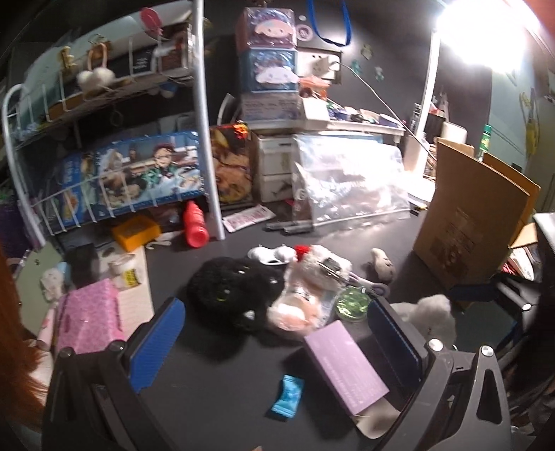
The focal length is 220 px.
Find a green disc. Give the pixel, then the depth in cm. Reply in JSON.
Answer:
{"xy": [351, 300], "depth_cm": 22.8}

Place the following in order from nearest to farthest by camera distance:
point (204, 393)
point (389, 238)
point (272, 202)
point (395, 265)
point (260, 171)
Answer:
1. point (204, 393)
2. point (395, 265)
3. point (389, 238)
4. point (260, 171)
5. point (272, 202)

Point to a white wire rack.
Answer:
(203, 102)

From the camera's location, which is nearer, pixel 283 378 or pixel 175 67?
pixel 283 378

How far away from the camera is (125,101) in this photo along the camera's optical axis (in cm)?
33.7

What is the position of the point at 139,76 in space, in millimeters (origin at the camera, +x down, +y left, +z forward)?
(-183, 166, 175)

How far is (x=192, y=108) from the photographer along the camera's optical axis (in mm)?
417

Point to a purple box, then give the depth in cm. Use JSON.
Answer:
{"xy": [344, 367], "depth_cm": 14.3}

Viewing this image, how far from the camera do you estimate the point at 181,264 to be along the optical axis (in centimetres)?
28.2

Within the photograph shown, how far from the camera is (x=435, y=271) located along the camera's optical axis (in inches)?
9.73

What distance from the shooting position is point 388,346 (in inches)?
3.00

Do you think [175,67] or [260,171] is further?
[260,171]

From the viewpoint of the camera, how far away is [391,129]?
0.375m

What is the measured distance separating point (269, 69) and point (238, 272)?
32.3cm

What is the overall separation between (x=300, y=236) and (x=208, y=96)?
14.72 inches

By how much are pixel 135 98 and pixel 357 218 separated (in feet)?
1.741

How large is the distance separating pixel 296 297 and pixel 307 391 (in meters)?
0.098

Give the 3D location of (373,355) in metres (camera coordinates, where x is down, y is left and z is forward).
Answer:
(0.129, -0.097, 0.174)

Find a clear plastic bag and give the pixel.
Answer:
[348, 180]

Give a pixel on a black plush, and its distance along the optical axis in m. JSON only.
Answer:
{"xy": [231, 289], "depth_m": 0.191}

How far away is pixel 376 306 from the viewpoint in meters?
0.094

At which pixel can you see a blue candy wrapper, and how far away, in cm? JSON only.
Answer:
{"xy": [289, 395], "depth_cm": 14.0}

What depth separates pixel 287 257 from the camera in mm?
278
